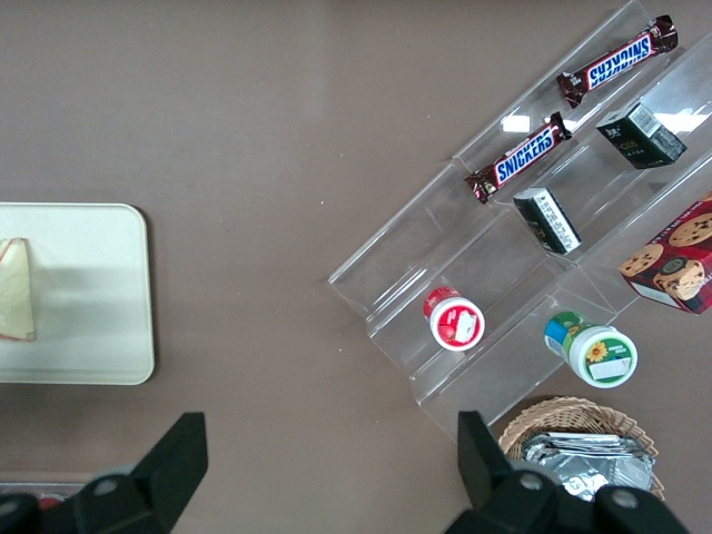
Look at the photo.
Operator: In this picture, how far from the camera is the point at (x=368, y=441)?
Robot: The point at (x=368, y=441) sits about 64.3 centimeters away.
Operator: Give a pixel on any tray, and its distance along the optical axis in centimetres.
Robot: (x=99, y=323), 62.5 centimeters
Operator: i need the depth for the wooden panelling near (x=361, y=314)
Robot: The camera can't see the wooden panelling from here.
